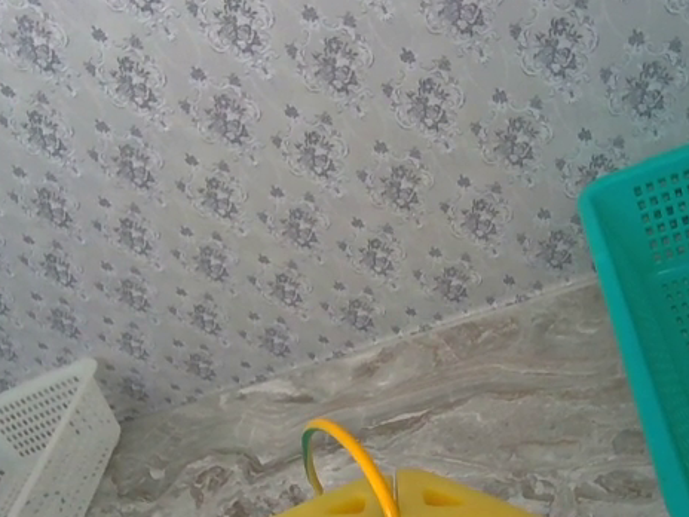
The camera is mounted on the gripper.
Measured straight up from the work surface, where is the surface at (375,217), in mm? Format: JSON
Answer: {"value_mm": 144}
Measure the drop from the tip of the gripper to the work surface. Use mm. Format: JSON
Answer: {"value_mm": 326}
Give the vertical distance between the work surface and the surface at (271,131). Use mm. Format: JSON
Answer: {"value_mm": 265}
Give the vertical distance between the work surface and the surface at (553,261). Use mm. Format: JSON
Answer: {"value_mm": 21}
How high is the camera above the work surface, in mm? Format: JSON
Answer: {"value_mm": 402}
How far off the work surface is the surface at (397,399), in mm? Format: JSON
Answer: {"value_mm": 0}
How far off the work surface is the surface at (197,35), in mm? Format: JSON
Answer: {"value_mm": 366}
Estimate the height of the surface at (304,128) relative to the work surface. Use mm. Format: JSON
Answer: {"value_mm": 256}
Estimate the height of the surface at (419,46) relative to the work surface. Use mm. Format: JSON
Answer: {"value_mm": 277}
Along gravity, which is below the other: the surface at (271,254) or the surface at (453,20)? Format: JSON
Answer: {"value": "surface at (271,254)"}
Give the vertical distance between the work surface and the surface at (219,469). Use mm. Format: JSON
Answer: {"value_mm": 0}
